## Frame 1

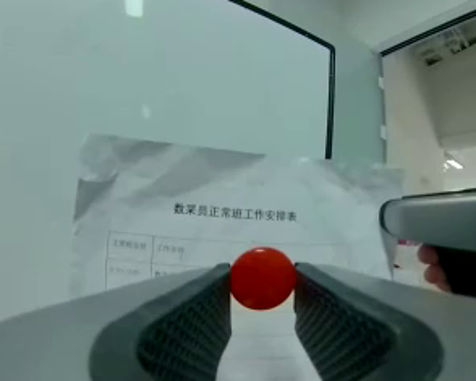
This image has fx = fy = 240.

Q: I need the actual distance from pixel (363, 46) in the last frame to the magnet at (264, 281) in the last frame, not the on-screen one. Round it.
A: 159 centimeters
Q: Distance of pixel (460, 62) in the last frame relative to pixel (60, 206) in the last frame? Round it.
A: 371 centimeters
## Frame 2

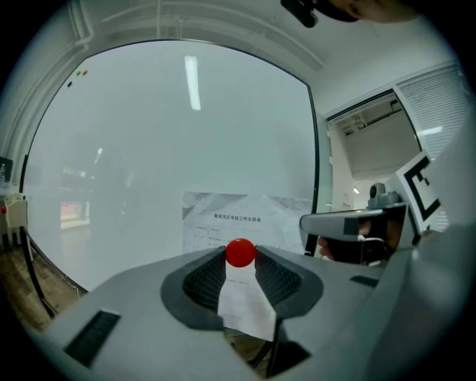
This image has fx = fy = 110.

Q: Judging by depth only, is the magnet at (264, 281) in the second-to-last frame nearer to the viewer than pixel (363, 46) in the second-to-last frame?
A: yes
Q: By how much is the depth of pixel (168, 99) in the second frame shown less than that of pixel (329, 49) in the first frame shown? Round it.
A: 38 centimeters
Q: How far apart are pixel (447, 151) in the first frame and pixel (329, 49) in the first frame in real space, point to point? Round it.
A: 282 centimeters
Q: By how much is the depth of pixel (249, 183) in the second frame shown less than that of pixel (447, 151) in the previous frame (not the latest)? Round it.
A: 207 centimeters
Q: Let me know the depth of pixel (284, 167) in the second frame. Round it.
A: 26 centimeters
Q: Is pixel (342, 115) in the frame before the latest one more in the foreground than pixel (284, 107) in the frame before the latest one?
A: no
